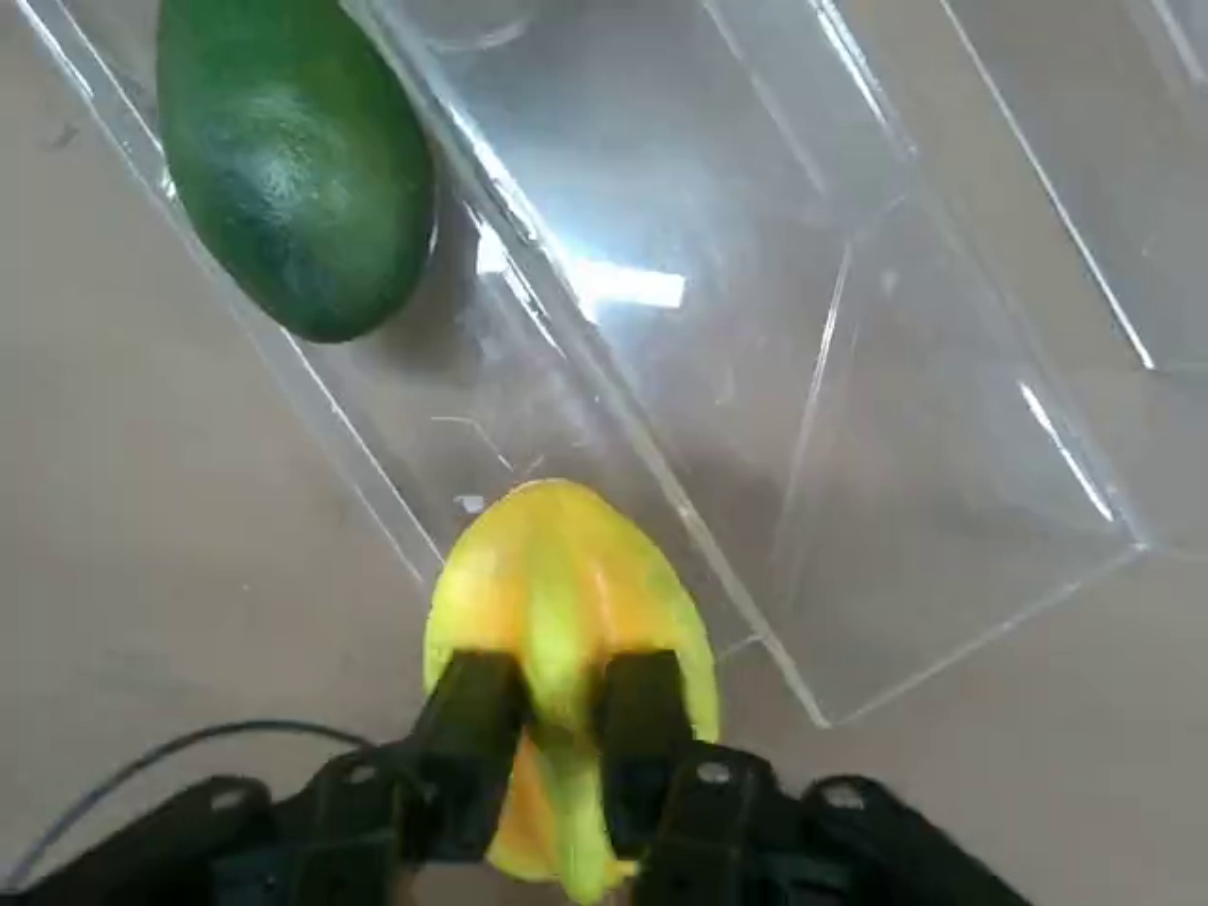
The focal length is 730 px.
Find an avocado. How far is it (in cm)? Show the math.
Position in the image: (299, 161)
Endpoints: (170, 170), (433, 170)
Size in pixels = 433 - 170 = 263 px
Physical size ≈ 5.6 cm
Depth = focal length × physical size / size in pixels = 730 × 5.6 / 263 = 15.5 cm
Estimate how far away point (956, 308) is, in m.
0.235
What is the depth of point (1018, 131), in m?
0.228
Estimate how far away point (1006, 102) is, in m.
0.227
